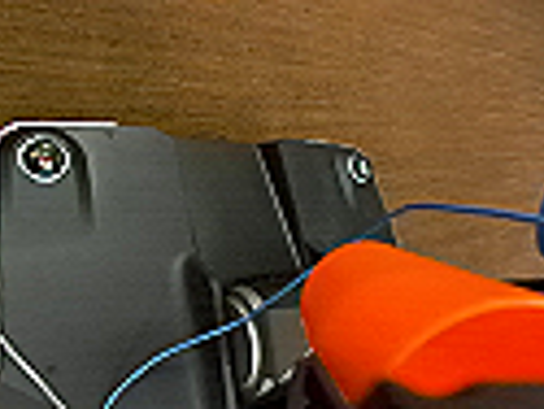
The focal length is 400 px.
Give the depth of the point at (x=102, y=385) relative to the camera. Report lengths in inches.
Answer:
16.1
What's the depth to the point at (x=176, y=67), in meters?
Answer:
0.800
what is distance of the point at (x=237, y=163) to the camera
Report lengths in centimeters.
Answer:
68.3
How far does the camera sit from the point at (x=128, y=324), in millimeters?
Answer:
441
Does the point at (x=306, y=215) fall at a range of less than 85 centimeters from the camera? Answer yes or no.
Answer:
yes
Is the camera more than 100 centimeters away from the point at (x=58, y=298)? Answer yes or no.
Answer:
no
